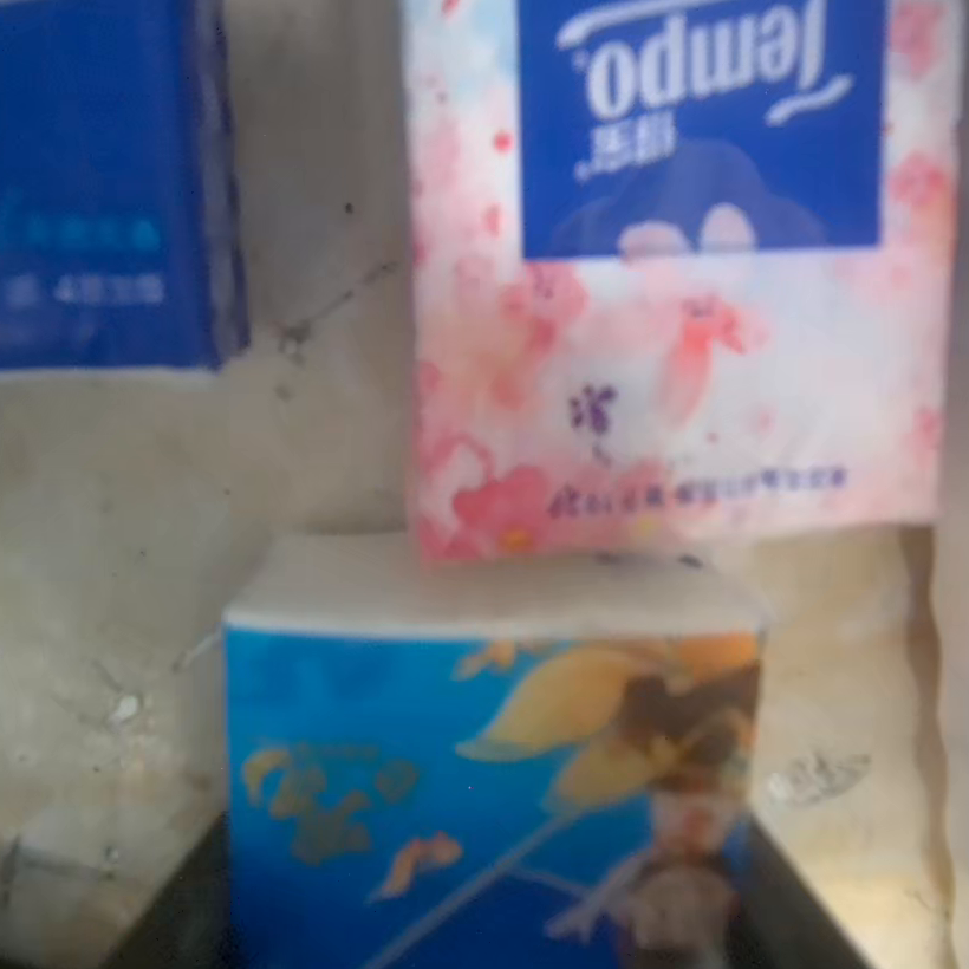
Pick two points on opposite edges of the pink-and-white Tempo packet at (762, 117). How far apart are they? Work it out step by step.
Real size ≈ 4.8 cm
Edge pixels: (410, 117), (956, 117)
Apparent size = 956 - 410 = 546 px
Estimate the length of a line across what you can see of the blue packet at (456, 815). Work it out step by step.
Real size ≈ 4.6 cm
Edge pixels: (231, 815), (743, 815)
Apparent size = 743 - 231 = 512 px
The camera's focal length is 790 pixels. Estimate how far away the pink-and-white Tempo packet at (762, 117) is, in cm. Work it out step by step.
Distance = focal length × real size / apparent size = 790 × 4.8 / 546 = 6.9 cm
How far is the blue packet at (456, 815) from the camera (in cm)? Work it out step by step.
Distance = focal length × real size / apparent size = 790 × 4.6 / 512 = 7.1 cm
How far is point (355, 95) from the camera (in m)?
0.089
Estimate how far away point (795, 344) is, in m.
0.071
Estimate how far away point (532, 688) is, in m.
0.068
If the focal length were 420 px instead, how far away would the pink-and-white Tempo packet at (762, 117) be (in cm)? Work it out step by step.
Distance = focal length × real size / apparent size = 420 × 4.8 / 546 = 3.7 cm
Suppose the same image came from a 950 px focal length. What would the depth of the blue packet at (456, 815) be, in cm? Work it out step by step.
Distance = focal length × real size / apparent size = 950 × 4.6 / 512 = 8.5 cm
